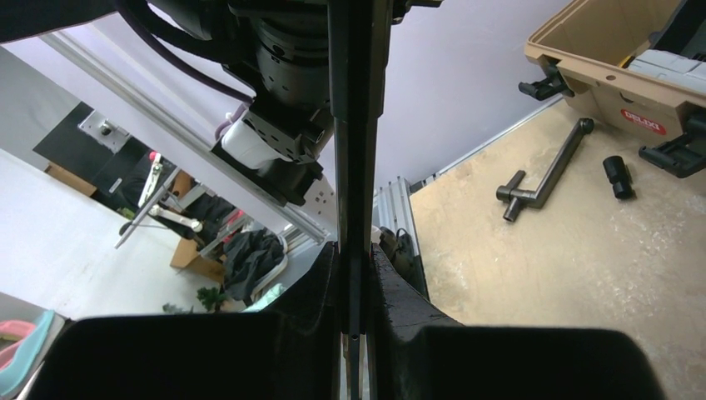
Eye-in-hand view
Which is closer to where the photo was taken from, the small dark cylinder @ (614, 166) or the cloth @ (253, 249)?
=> The small dark cylinder.
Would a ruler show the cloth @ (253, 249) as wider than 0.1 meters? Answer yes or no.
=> Yes.
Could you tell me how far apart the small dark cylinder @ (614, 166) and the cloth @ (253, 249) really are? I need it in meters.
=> 0.899 meters.
